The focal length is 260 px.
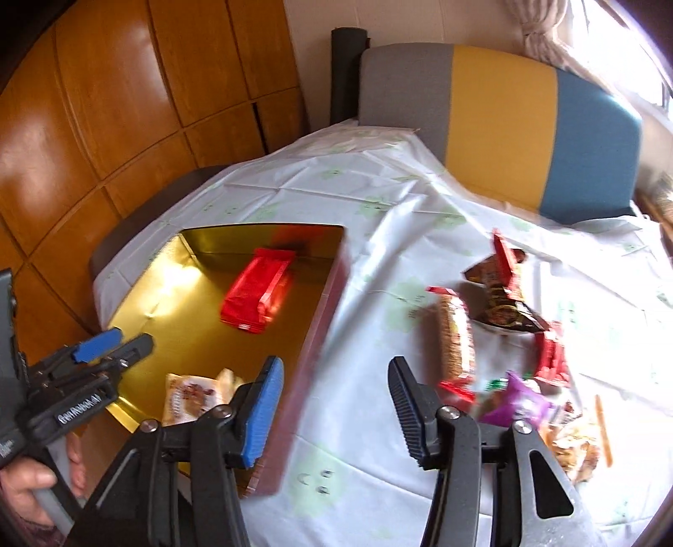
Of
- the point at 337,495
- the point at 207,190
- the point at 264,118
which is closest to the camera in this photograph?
the point at 337,495

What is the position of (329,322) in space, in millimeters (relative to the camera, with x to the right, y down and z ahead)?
(-4, 26, 234)

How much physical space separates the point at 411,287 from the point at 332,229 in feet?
0.35

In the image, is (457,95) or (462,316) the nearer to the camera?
(462,316)

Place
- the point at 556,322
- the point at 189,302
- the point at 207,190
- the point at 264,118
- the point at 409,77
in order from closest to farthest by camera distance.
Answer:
the point at 556,322 < the point at 189,302 < the point at 207,190 < the point at 409,77 < the point at 264,118

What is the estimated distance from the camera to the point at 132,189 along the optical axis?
0.66 meters

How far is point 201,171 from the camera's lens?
745 millimetres

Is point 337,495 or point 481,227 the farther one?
point 481,227

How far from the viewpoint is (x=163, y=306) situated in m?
0.32

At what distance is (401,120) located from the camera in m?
0.77

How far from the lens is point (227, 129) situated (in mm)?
902

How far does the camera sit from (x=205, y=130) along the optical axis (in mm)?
817

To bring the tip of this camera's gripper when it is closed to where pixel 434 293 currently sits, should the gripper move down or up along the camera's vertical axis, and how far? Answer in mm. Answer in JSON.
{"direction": "up", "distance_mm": 36}

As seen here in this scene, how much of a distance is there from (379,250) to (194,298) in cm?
25.2

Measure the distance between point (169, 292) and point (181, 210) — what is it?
31.6 cm

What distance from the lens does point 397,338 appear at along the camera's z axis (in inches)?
9.29

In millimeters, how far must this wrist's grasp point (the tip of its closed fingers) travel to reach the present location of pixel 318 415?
96

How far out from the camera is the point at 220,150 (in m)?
0.92

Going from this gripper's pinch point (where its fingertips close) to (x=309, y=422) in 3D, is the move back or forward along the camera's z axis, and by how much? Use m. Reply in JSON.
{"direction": "forward", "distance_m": 0.066}

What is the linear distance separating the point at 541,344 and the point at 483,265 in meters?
0.10

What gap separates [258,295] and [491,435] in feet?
0.82

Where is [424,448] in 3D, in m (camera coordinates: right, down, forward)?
(0.027, 0.047, 0.065)

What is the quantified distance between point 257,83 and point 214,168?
0.60 meters

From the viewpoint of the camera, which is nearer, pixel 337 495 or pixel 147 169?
pixel 337 495

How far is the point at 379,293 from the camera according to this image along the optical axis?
27.1 cm

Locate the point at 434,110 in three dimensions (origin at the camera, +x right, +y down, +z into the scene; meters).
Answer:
(0.347, -0.635, 0.677)

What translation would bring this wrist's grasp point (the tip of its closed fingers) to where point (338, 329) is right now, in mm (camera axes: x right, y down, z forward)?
(3, -1, 125)
